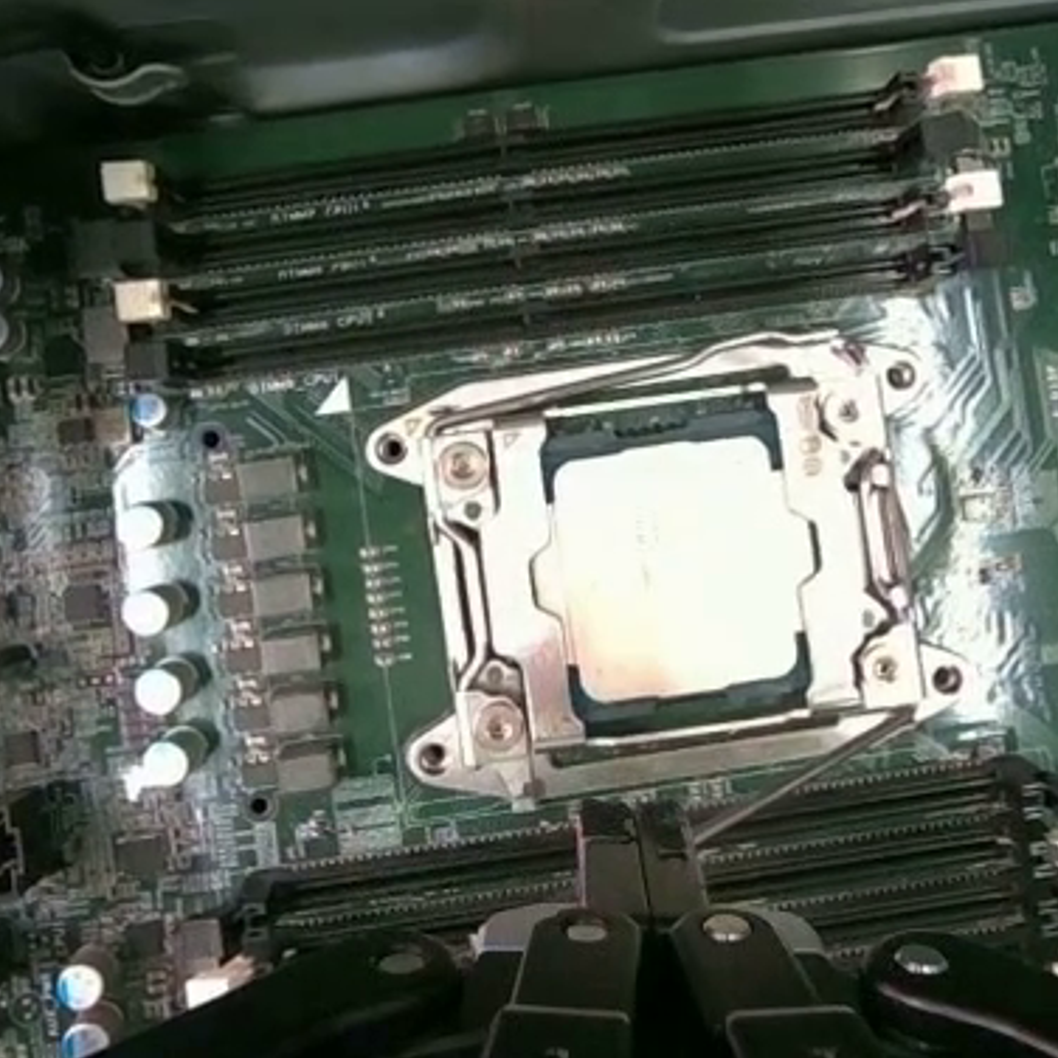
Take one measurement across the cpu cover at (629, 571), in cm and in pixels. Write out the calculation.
Actual size ≈ 8.4 cm
Edge pixels: (441, 596), (907, 535)
Size in pixels = √((907 - 441)² + (596 - 535)²) = 470 px
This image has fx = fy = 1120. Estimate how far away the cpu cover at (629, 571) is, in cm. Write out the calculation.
Distance from the camera = focal length × actual size / size in pixels = 1120 × 8.4 / 470 = 20.0 cm
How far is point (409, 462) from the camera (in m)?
0.201
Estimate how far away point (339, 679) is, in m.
0.199
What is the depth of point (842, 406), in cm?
20.0
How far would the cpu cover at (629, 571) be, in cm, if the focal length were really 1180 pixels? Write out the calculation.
Distance from the camera = focal length × actual size / size in pixels = 1180 × 8.4 / 470 = 21.1 cm
